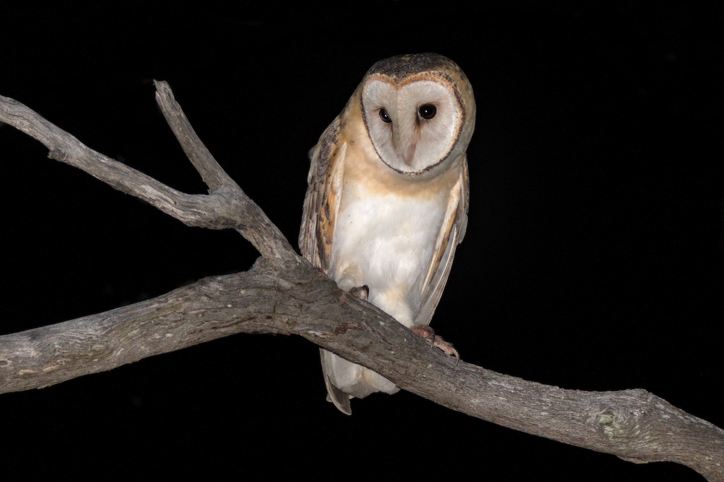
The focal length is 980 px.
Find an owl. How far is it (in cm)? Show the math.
Location: (391, 198)
Edge pixels: (348, 412), (420, 53)
Apparent size = √((420 − 348)² + (412 − 53)²) = 366 px
Physical size ≈ 35.0 cm
Distance = focal length × physical size ÷ apparent size = 980 × 35.0 ÷ 366 = 93.7 cm
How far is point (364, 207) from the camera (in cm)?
93.3
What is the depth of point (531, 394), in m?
0.851
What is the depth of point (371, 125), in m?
0.907
